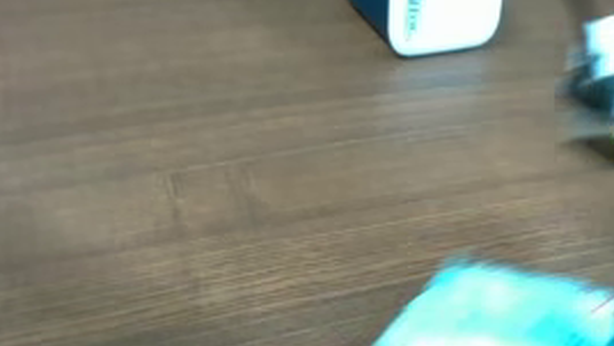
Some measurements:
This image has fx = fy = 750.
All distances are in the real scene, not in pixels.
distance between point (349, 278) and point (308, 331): 0.037 metres
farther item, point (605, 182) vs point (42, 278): Point (605, 182)
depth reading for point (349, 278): 0.340 metres
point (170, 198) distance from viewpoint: 0.379 metres
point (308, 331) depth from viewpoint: 0.314 metres
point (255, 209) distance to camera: 0.376 metres
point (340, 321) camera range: 0.318 metres
